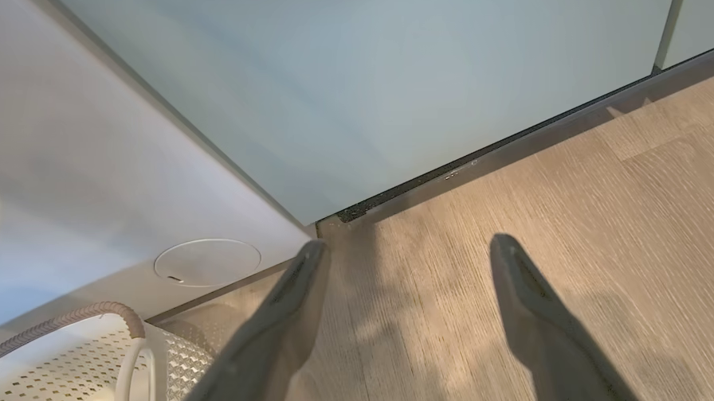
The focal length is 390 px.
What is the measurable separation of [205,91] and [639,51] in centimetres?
38.8

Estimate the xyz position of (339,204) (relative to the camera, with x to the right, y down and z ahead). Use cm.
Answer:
(-1.8, 0.4, 43.9)

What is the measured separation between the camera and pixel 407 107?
0.343 metres

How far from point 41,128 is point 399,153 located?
27.6 centimetres

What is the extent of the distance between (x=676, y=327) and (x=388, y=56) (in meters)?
0.360

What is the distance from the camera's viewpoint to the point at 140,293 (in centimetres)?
49.9

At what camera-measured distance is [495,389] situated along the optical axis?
0.370 meters

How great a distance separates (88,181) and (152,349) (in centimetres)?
17.1

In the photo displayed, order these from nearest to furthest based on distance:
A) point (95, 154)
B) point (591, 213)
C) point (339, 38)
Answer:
1. point (339, 38)
2. point (95, 154)
3. point (591, 213)

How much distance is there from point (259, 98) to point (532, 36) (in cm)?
22.5

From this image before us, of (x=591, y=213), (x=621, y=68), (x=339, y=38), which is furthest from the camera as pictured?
(x=591, y=213)

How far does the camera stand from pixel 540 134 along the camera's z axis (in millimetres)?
480

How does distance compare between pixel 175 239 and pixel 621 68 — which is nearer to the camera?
pixel 621 68

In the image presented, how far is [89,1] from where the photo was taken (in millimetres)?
232

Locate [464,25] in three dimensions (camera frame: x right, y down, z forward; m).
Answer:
(0.081, -0.133, 0.287)

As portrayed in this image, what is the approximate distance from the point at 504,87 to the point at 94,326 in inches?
19.39

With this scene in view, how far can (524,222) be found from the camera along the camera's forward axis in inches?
17.30

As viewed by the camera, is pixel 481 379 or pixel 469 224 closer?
pixel 481 379

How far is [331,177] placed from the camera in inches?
15.68

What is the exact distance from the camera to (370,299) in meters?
0.473

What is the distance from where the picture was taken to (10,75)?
25.6 cm

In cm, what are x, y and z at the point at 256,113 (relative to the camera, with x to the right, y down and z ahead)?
(-7.7, -6.8, 31.7)
